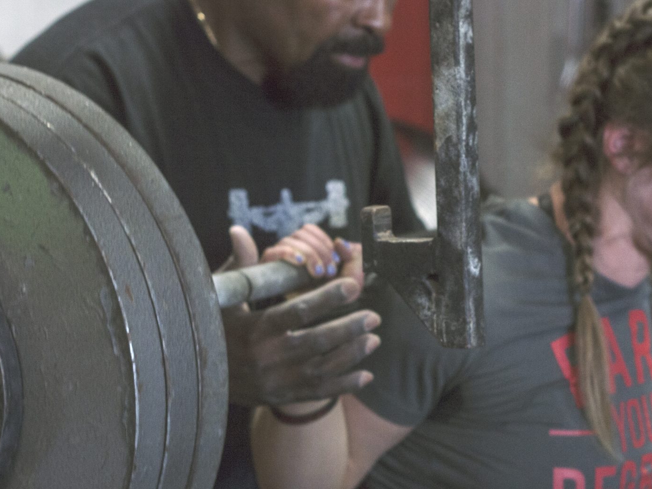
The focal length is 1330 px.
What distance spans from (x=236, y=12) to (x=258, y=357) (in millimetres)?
825

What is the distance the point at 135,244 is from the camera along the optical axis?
0.92m

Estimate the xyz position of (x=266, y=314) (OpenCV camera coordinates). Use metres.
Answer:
(-0.05, 0.06, 1.12)

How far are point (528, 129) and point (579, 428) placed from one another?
175 inches

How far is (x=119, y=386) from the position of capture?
34.9 inches

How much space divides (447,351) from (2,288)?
2.06ft

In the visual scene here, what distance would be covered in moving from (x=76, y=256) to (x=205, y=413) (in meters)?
0.15

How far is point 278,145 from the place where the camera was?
1839 millimetres

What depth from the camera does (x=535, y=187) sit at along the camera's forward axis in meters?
1.92

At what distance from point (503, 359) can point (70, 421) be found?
27.6 inches

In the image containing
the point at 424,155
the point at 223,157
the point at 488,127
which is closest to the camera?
the point at 223,157

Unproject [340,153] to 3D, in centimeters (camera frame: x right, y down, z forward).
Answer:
(2, -13, 193)

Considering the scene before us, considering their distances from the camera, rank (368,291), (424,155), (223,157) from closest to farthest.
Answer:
(368,291) → (223,157) → (424,155)

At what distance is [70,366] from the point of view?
0.91 metres

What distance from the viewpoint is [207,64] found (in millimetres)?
1807

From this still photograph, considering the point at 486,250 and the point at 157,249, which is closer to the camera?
the point at 157,249

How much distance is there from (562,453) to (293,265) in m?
0.47

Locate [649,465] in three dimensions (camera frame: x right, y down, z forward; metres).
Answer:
(0.38, 0.26, 1.55)

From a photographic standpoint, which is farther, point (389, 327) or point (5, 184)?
point (389, 327)

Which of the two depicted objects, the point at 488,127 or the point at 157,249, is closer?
the point at 157,249

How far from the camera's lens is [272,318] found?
1.12 m

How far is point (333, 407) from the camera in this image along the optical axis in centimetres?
138

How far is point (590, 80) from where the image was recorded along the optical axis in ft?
5.52
